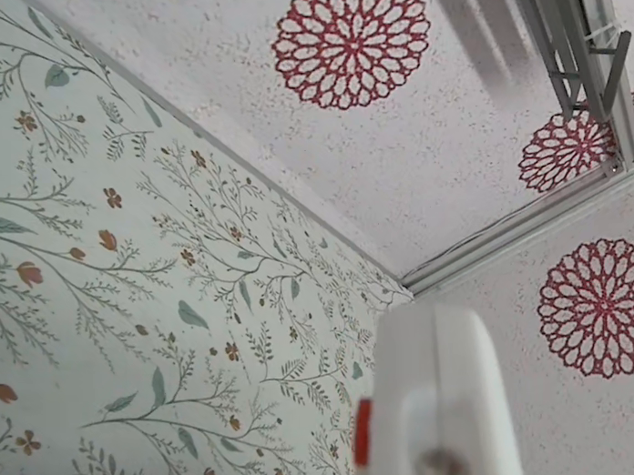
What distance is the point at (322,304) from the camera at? 0.700 meters
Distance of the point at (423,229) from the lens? 0.960 meters
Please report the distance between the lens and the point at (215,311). 0.525 meters
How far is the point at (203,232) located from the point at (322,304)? 0.183 meters
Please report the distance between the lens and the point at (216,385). 0.483 meters
